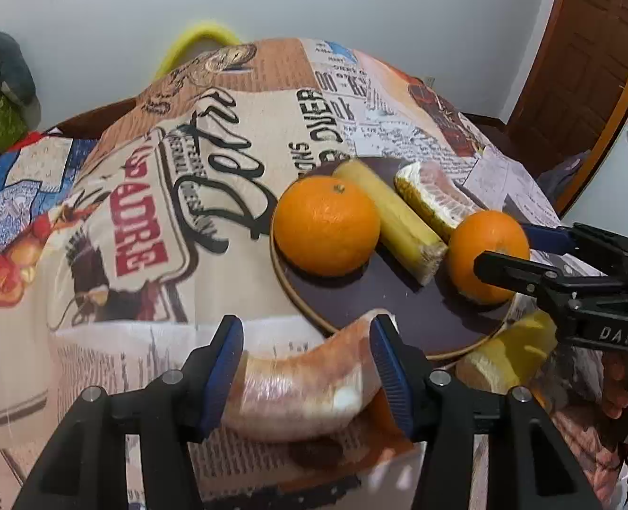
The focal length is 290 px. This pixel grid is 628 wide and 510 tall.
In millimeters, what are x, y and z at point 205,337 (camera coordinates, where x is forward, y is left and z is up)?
(151, 61, -47)

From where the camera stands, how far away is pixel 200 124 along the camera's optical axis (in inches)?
10.98

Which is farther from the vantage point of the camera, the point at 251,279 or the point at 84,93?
the point at 84,93

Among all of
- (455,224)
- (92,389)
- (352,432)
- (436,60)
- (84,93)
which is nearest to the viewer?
(92,389)

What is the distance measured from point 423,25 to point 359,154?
1447 mm

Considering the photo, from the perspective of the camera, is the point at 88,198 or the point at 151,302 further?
the point at 88,198

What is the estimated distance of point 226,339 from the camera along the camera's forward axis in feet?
0.331

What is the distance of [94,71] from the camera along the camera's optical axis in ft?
2.657

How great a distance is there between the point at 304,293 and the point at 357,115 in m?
0.303

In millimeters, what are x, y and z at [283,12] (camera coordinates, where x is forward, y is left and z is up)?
(933, 126, 1052)

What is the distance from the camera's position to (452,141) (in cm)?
35.5

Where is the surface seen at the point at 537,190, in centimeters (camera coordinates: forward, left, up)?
(31.5, -31.7, 8.9)

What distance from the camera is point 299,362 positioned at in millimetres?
137

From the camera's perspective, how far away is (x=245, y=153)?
285 millimetres

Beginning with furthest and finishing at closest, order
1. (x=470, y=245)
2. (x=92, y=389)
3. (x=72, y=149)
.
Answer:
(x=72, y=149) > (x=470, y=245) > (x=92, y=389)

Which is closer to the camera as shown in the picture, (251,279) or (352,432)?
(352,432)

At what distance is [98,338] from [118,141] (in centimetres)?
35.4

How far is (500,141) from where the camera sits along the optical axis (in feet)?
5.579

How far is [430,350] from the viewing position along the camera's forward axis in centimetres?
15.2

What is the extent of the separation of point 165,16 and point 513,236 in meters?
1.360

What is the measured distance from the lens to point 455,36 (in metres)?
1.173

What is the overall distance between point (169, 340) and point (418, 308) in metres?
0.156

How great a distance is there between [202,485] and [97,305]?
0.395 ft
